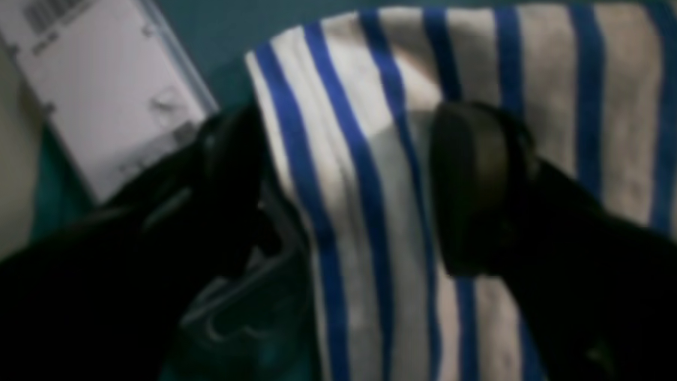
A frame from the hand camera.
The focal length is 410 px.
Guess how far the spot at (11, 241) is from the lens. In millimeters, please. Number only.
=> 173
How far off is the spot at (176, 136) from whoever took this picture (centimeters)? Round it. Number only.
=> 13
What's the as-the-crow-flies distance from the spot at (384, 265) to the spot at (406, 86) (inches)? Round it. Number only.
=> 2
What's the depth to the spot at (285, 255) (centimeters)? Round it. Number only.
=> 12
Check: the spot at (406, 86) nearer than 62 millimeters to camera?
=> No.
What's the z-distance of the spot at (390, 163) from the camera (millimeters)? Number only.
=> 114
